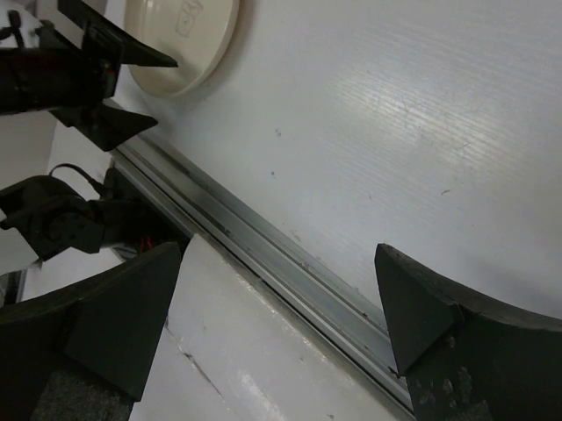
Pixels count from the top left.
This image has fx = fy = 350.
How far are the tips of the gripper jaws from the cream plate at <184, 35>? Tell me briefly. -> 363 mm from the fingertips.
